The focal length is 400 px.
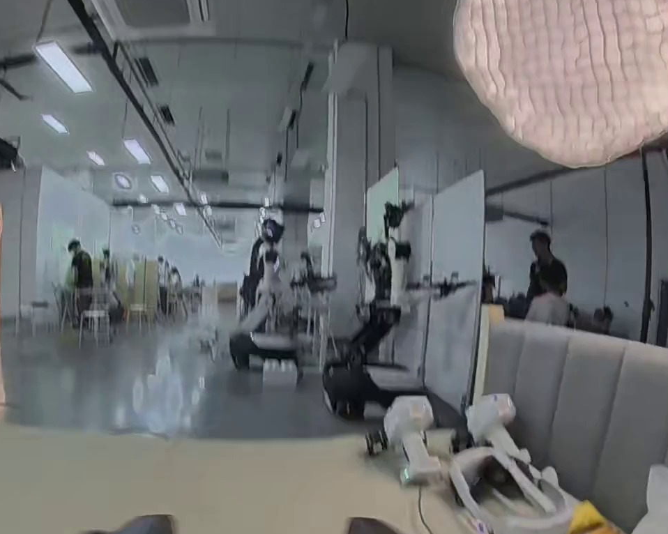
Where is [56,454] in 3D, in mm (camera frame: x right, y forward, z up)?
(-634, 678, -412)

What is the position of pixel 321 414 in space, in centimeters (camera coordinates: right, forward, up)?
(-7.5, 268.6, -104.3)

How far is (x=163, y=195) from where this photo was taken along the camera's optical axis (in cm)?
698.1

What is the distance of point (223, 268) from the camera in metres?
6.920

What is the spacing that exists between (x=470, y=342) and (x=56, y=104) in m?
7.277

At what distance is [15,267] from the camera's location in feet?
17.190

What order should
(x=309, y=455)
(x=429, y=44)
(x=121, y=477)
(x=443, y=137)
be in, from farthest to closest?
(x=443, y=137) → (x=429, y=44) → (x=309, y=455) → (x=121, y=477)

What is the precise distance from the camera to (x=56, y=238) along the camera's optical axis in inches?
229.36

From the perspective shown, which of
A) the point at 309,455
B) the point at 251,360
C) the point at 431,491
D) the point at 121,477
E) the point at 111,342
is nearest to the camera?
the point at 121,477

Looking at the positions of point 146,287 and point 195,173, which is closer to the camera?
point 146,287

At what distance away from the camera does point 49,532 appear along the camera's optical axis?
0.411 metres

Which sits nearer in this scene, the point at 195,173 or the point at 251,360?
the point at 251,360

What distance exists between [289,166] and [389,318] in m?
5.214

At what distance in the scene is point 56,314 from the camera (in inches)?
210.68

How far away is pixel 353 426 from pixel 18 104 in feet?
24.177

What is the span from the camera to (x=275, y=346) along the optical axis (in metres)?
3.860

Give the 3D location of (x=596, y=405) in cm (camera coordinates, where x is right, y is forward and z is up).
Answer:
(57.4, 70.3, -25.6)

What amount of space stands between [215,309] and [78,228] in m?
3.172

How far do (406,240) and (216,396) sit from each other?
191.0 centimetres

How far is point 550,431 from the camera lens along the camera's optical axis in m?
0.811

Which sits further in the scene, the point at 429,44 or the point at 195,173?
the point at 195,173

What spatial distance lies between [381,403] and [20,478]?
229.0 centimetres

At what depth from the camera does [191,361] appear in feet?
13.349
